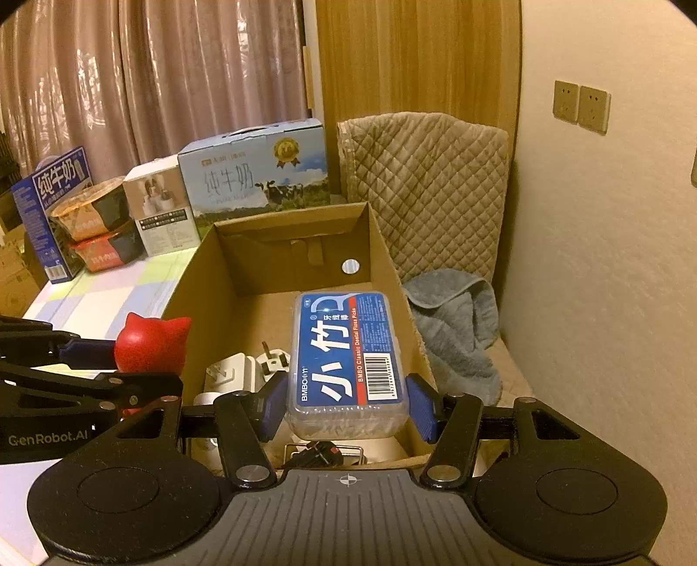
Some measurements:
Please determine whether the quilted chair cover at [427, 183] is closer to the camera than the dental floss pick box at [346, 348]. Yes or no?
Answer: No
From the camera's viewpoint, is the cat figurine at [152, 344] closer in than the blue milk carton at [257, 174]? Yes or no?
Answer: Yes
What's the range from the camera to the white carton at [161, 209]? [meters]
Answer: Maybe 0.536 m.
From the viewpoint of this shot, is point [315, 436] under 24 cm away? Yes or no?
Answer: Yes
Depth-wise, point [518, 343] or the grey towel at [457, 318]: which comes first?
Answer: Pretty sure it's the grey towel at [457, 318].
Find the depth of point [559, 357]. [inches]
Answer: 26.0 in from the camera.
